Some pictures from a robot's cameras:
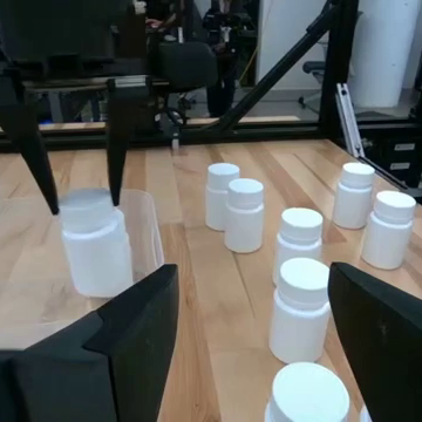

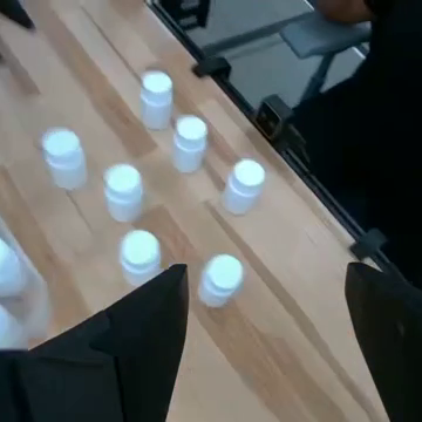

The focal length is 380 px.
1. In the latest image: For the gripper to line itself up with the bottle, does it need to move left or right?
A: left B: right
A
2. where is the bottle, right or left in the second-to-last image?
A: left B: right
B
